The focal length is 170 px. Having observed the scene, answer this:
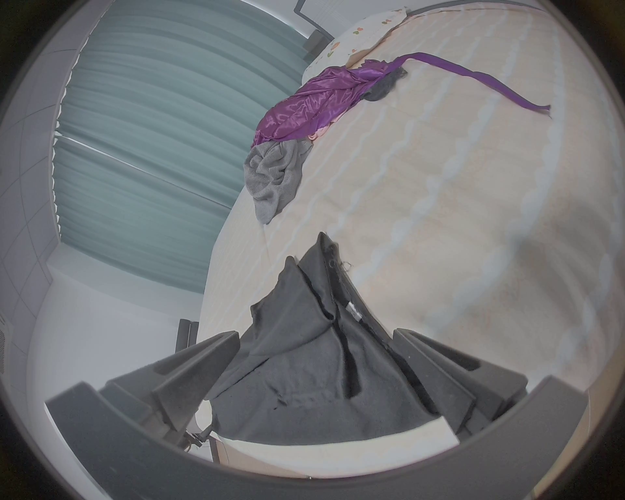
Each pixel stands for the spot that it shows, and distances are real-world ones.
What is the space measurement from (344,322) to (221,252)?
98.9 cm

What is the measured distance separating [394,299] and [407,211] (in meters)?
0.080

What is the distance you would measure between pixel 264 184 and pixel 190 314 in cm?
265.9

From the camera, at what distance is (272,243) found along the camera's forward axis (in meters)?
0.350

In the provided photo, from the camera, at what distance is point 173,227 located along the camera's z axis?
1603 mm

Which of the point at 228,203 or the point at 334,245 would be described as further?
the point at 228,203

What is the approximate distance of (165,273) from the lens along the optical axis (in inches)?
76.83

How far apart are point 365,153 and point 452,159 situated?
0.127 meters

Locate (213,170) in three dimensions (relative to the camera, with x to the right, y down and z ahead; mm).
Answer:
(-942, -756, 1368)

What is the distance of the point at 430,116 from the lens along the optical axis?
0.465 feet

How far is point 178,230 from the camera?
5.409 feet

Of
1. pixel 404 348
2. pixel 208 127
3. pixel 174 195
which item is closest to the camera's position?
pixel 404 348

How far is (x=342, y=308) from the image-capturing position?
0.157m

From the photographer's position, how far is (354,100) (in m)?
0.280

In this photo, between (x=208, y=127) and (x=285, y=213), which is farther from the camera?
(x=208, y=127)

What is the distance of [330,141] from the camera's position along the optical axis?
315 mm

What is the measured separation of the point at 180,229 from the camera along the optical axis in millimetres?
1646

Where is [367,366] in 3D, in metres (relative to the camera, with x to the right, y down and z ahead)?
(0.045, 0.095, 0.117)

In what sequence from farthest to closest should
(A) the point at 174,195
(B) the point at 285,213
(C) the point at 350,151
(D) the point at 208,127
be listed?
1. (A) the point at 174,195
2. (D) the point at 208,127
3. (B) the point at 285,213
4. (C) the point at 350,151

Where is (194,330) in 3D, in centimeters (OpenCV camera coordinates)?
(-160.0, 109.0, 186.1)

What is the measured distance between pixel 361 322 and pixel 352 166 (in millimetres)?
208

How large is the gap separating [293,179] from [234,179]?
1.462m

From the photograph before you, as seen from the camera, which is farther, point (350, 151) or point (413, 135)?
point (350, 151)
